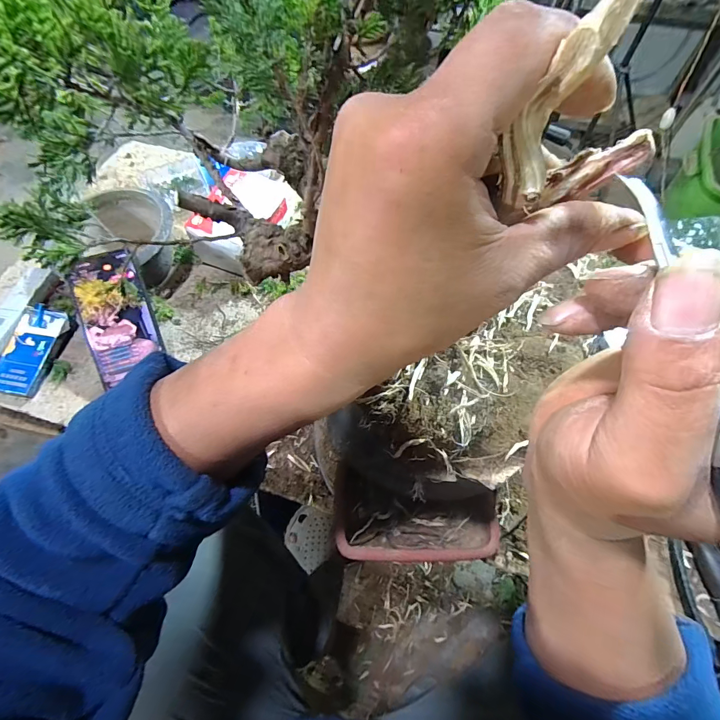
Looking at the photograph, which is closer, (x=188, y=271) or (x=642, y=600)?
(x=642, y=600)

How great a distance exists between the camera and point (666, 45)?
1650 mm

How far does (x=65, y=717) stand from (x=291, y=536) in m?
0.549

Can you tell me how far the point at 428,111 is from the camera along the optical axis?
9.8cm

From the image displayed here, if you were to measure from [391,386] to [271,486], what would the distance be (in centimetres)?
22.1

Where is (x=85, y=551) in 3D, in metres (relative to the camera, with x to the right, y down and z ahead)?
(-0.135, 0.094, 0.188)

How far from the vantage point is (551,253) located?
137mm

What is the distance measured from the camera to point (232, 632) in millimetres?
369

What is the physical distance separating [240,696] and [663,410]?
45.2 cm

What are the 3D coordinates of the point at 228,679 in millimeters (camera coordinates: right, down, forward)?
(-124, 303, 363)

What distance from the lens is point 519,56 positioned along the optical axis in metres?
0.097

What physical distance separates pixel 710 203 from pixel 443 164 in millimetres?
1533

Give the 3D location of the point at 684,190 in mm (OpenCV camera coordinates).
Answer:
(1072, -561, 1269)

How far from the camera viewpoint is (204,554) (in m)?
0.350

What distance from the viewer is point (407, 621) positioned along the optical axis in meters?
0.905

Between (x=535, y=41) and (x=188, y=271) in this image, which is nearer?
(x=535, y=41)

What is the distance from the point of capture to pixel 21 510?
18.7cm

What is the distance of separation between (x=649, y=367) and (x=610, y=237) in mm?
56

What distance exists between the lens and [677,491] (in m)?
0.112

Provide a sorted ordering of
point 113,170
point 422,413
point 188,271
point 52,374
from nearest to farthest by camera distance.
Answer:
point 422,413 → point 52,374 → point 188,271 → point 113,170

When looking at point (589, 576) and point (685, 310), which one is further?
point (589, 576)

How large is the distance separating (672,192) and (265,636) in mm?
1809

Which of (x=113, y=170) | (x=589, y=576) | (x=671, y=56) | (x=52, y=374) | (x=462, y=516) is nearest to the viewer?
(x=589, y=576)
